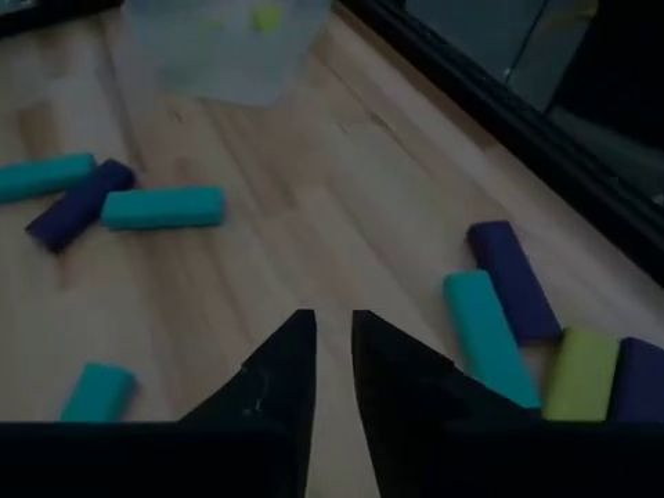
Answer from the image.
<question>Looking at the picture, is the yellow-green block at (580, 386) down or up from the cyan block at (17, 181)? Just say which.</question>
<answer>down</answer>
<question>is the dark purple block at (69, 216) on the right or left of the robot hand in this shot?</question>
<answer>left</answer>
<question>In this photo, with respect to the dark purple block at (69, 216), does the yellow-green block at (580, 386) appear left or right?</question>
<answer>right</answer>
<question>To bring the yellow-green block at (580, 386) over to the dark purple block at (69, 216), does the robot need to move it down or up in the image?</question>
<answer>up</answer>
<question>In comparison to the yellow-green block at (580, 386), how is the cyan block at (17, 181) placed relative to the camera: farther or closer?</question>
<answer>farther</answer>
